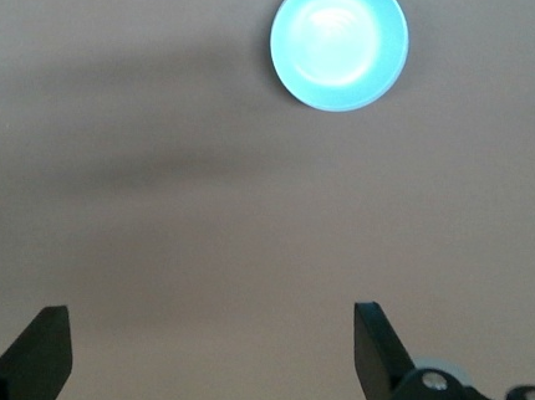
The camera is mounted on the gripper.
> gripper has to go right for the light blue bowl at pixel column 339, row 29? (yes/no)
Yes.
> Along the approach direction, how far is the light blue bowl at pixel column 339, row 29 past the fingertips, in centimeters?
30.2 cm along the approach axis.
